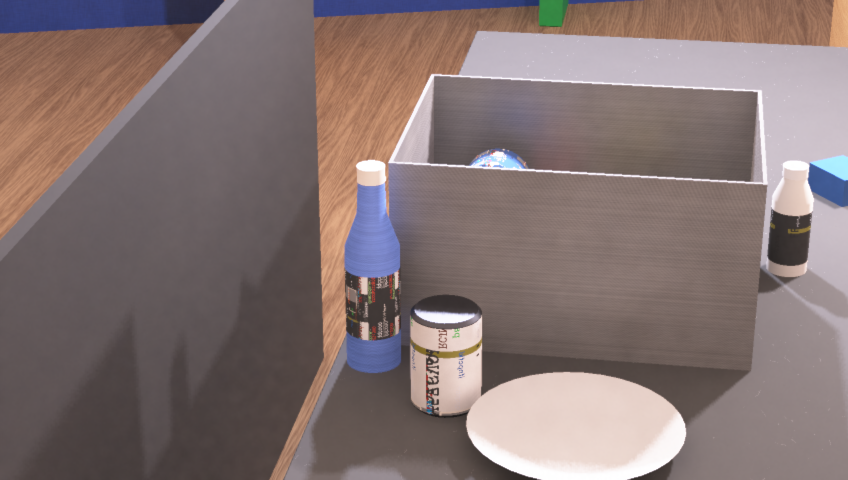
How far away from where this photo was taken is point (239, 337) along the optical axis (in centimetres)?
265.3

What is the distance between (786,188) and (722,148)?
0.303ft

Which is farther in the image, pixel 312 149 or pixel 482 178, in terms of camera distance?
pixel 312 149

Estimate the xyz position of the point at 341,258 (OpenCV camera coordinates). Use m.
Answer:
(-0.182, 0.041, 3.751)

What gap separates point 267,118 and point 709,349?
3.629 ft

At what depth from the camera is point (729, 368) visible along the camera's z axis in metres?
1.85

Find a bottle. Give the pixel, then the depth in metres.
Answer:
(372, 278), 1.802 metres

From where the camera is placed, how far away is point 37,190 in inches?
161.92

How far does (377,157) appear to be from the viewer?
4308mm

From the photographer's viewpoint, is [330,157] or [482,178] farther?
[330,157]

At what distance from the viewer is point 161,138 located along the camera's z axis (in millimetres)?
2186

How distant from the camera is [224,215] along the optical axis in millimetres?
2519

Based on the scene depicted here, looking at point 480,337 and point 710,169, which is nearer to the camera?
point 480,337

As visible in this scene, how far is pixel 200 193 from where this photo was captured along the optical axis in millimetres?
2383

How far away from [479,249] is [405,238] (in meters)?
0.08

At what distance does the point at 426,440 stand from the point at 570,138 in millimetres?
527

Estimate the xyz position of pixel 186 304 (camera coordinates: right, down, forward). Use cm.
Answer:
(-32.9, 8.9, 234.8)

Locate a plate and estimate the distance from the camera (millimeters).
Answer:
[575, 427], 1734 millimeters

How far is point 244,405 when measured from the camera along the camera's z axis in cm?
271.3
